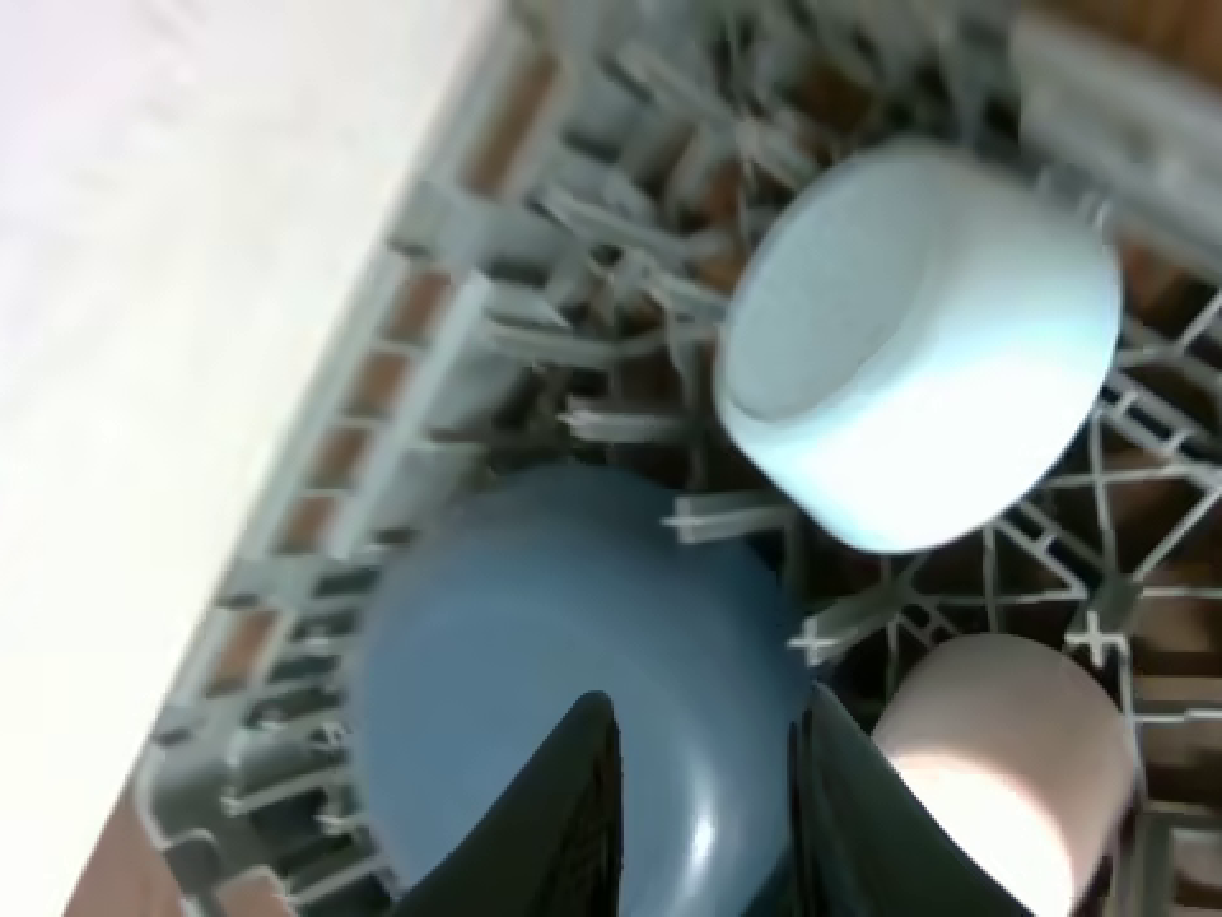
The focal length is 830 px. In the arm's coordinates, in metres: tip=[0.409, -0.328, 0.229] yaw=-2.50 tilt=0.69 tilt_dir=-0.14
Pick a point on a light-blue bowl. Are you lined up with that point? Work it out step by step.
Light-blue bowl: at (915, 332)
Spot straight below the gripper: (1007, 582)
Error right in the picture ≈ -0.005 m
Error up in the picture ≈ 0.069 m
Picture right, in the arm's axes = (cos(yaw), sin(yaw)) = (cos(-2.50), sin(-2.50)) = (-0.801, -0.598)
Picture up, in the arm's axes = (-sin(yaw), cos(yaw)) = (0.598, -0.801)
Move = error right · picture right + error up · picture up = -0.005 · (-0.801, -0.598) + 0.069 · (0.598, -0.801) = (0.045, -0.052) m
Goal = tip + move = (0.409, -0.328) + (0.045, -0.052) = (0.454, -0.380) m
Distance to move = √(0.045² + (-0.052)²) = 0.069 m
Lined up (within 0.02 m)? 0.069 ≥ 0.02, so no
